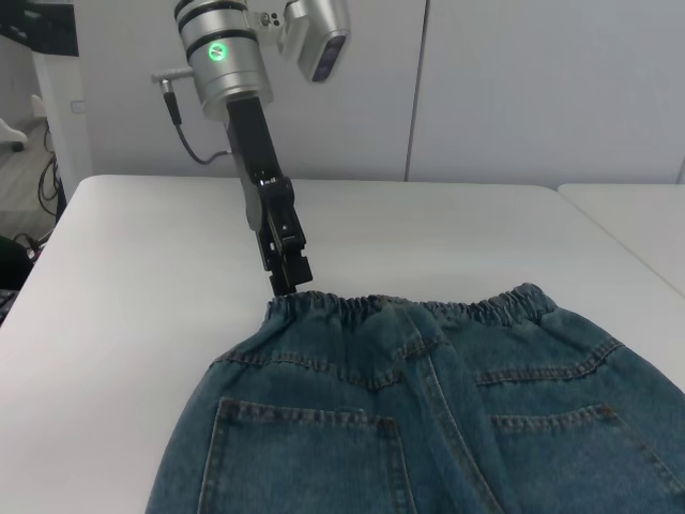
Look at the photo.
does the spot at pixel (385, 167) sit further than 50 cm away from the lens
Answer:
yes
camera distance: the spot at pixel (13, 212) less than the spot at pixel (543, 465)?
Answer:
no
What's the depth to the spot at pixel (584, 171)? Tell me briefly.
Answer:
84 cm from the camera.
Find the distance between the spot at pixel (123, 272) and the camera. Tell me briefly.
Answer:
Around 56 cm.
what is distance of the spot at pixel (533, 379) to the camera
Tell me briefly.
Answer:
About 46 cm from the camera.
